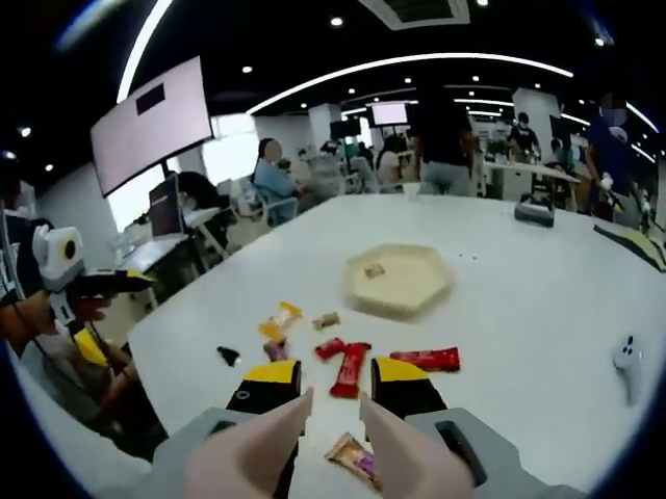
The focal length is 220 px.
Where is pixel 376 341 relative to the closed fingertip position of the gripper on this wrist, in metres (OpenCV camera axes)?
(0.046, 0.069, 0.178)

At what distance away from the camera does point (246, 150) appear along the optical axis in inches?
185.92

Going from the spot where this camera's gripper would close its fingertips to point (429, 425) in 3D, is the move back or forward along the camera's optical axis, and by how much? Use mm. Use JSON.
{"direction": "back", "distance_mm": 78}

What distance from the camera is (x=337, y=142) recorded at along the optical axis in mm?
3770

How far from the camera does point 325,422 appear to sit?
0.203 meters

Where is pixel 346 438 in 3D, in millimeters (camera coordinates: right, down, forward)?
(10, 194, 177)

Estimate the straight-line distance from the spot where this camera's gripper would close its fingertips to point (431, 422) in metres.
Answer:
0.079

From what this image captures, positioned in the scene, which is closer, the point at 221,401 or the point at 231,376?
the point at 221,401

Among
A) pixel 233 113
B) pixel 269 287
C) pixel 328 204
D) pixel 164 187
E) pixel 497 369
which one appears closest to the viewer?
pixel 497 369

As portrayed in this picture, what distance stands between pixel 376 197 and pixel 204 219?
171.1 cm

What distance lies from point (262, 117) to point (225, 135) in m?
1.227

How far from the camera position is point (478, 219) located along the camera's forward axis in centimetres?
62.7

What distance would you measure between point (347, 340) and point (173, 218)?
768 mm

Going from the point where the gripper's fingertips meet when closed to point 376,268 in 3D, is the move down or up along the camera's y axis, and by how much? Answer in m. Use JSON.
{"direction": "up", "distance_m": 0.032}

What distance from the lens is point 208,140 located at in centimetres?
57.1

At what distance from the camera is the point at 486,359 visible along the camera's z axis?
22.6 centimetres

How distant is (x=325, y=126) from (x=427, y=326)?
21.351 feet

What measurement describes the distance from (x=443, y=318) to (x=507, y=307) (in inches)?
4.99

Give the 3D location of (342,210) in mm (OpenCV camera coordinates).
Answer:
(25, -202, 933)

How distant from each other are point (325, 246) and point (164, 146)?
683 millimetres

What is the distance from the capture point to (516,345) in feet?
0.732

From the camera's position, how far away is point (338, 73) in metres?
3.028

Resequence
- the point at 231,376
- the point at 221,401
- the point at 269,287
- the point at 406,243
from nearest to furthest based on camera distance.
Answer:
the point at 221,401, the point at 231,376, the point at 269,287, the point at 406,243

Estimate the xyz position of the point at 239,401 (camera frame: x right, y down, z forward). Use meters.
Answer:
(-0.035, 0.052, 0.061)

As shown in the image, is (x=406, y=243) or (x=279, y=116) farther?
(x=279, y=116)

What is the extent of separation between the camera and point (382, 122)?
247.3 centimetres

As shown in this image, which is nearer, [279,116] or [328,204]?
[328,204]
